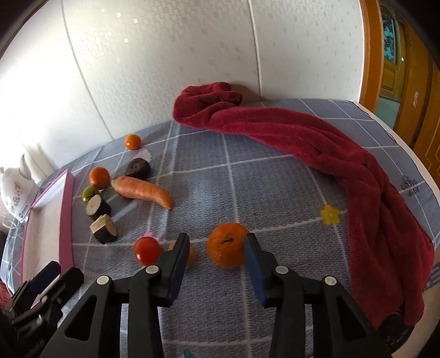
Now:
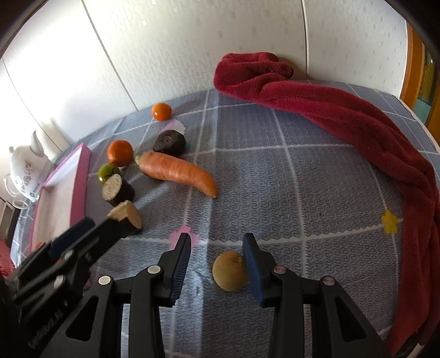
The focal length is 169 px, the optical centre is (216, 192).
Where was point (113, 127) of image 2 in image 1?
[93, 155]
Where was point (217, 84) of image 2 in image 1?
[175, 116]
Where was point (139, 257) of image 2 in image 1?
[115, 258]
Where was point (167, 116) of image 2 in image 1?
[137, 146]
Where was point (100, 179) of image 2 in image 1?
[84, 199]
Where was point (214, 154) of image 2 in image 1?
[171, 176]
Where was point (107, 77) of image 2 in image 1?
[88, 109]
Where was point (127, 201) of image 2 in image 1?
[105, 215]
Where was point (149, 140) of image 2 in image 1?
[123, 167]
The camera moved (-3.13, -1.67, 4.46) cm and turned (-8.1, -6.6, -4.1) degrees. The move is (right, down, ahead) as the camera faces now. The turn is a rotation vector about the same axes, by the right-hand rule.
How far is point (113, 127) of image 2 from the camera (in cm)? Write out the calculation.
In image 1: (93, 155)
Lens distortion: too large to triangulate
Estimated depth ~ 32.2 cm
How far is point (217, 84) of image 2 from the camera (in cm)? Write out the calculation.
In image 1: (175, 116)
Lens distortion: too large to triangulate
Estimated depth ~ 20.5 cm
